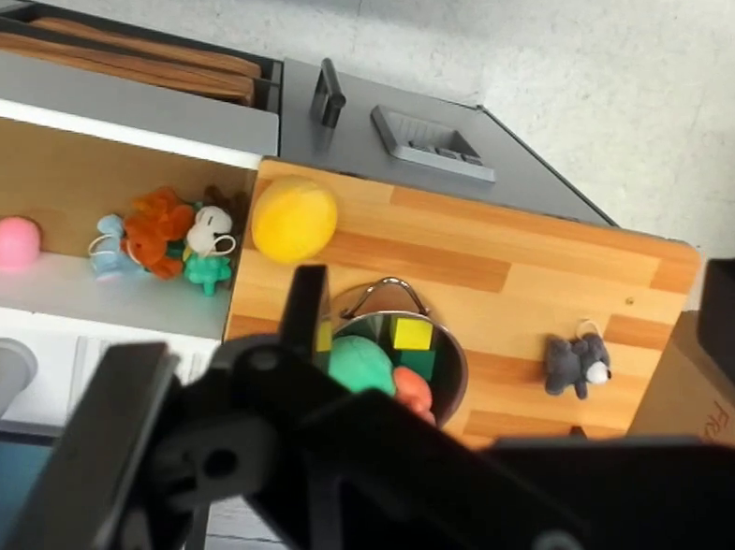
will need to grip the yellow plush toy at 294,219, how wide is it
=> 0.062 m
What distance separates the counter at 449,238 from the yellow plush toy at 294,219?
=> 0.131 m
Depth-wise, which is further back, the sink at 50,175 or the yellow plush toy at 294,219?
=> The sink
